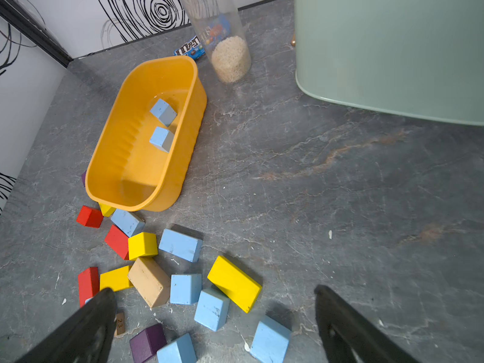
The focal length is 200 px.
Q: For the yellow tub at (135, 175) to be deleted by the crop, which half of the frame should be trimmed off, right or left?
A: left
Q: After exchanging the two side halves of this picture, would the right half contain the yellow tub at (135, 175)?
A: yes
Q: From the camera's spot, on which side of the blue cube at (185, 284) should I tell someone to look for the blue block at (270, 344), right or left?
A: right
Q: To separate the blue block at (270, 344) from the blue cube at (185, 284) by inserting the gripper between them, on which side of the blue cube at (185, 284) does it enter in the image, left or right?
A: right
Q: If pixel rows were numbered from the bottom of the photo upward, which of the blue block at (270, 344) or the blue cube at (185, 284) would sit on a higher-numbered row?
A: the blue cube
